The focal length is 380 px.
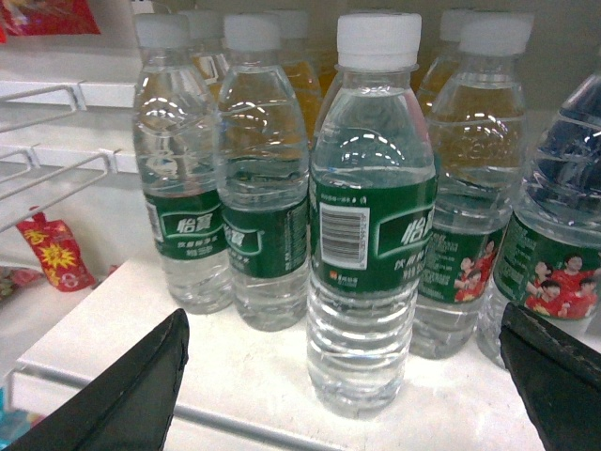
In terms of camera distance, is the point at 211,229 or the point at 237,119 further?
the point at 211,229

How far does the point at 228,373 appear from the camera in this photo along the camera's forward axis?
0.276 meters

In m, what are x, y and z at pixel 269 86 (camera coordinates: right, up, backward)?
(-0.023, 0.087, -0.222)

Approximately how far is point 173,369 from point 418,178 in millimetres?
117

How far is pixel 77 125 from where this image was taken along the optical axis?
0.565 metres

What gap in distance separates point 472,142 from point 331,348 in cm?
14.3

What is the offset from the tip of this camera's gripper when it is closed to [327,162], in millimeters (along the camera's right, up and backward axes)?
(-1, 54, -62)

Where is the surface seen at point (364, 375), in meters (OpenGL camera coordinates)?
(0.035, -0.087, -0.230)

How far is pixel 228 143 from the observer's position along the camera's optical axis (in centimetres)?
23.0

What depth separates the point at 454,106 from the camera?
20.7 cm

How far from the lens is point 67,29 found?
0.434 m

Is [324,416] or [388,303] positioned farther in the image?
[324,416]

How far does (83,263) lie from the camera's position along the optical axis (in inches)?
27.39

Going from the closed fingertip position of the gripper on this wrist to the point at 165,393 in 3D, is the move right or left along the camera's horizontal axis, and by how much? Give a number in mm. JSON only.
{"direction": "left", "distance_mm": 41}

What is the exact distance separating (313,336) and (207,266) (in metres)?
0.112

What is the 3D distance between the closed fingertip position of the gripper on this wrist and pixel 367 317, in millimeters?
97

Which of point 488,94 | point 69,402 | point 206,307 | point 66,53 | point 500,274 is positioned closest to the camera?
point 69,402

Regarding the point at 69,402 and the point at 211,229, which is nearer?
the point at 69,402

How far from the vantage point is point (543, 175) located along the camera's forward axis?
20.9cm

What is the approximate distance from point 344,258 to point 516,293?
5.53 inches

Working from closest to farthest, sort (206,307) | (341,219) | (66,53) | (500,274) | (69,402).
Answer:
(69,402)
(341,219)
(500,274)
(206,307)
(66,53)

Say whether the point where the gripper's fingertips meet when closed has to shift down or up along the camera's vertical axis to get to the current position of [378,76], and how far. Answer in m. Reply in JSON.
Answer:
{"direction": "up", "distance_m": 0.089}

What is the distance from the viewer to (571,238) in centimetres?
20.6

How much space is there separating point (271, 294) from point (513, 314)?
20.8 centimetres

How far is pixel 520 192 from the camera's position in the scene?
0.222 meters

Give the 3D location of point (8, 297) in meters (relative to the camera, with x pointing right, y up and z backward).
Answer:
(-0.563, -0.119, -0.702)

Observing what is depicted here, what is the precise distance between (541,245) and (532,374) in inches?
6.09
